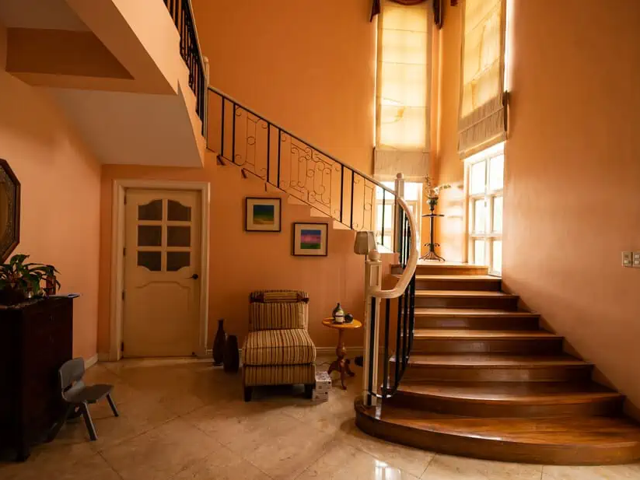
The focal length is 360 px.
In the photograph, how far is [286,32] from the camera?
526 cm

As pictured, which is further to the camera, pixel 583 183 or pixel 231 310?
pixel 231 310

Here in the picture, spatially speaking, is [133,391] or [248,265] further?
[248,265]

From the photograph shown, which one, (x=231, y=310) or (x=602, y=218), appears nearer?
(x=602, y=218)

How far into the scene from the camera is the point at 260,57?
5.21 m

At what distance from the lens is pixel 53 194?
10.5ft

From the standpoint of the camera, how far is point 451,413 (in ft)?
9.11

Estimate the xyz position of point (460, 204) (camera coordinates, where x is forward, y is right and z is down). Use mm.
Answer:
(5231, 1996, -497)

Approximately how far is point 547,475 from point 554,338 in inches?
59.8

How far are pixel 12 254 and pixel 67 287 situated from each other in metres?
0.79

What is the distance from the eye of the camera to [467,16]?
5.11 meters

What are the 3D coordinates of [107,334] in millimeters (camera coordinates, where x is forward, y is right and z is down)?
(4088, -2439, 1080)

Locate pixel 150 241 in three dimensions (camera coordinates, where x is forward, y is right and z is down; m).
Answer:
(4.24, -2.01, 0.02)

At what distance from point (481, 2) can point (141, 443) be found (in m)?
6.10

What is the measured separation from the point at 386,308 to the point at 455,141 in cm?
354

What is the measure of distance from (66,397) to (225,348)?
159 centimetres

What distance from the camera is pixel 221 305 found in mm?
4319

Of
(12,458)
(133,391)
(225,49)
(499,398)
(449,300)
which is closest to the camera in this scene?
(12,458)

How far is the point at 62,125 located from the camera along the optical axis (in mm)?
3300

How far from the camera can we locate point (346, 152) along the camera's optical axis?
214 inches

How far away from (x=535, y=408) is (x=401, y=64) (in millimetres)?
4916

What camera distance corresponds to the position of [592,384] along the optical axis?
3.11 metres

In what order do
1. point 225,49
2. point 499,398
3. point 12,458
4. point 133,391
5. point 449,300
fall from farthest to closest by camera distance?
1. point 225,49
2. point 449,300
3. point 133,391
4. point 499,398
5. point 12,458
